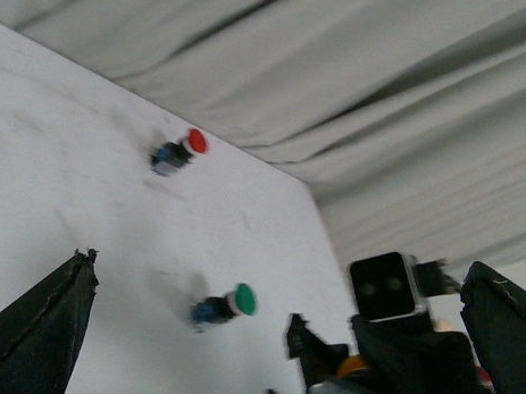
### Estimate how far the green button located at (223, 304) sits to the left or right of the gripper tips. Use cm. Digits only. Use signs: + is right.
-1.9

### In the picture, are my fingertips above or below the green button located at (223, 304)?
above

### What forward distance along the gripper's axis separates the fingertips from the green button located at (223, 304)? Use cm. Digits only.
28.9

